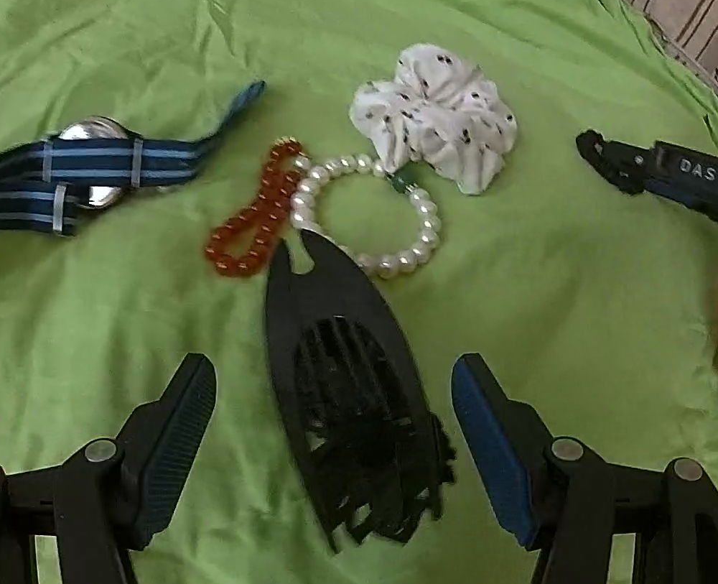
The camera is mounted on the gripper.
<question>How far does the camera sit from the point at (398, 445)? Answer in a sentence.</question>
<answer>By my estimate, the point at (398, 445) is 0.108 meters from the camera.</answer>
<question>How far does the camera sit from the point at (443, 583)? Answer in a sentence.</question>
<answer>By my estimate, the point at (443, 583) is 0.120 meters from the camera.</answer>
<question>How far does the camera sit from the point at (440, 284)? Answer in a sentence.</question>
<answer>By my estimate, the point at (440, 284) is 0.180 meters from the camera.</answer>
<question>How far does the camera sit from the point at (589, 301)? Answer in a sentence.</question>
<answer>By my estimate, the point at (589, 301) is 0.196 meters from the camera.</answer>
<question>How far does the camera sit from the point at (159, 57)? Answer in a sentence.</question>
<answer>By my estimate, the point at (159, 57) is 0.198 meters from the camera.</answer>
